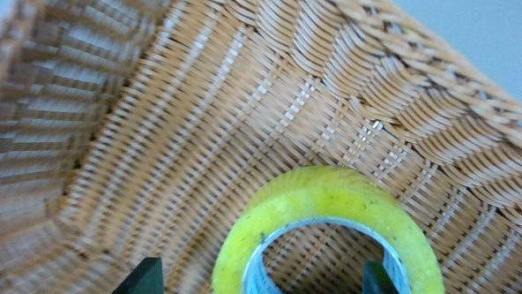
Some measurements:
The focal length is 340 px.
From where this photo was taken, how far away is the tape at (328, 265), in centimeters? No need to be exact. Tell me briefly.
Answer: Somewhere near 22 cm.
sideways offset the tape at (328, 265) vs gripper
(Unit: centimeters) No need to be exact. Tell me briefly.
Answer: For the tape at (328, 265): 4 cm right.
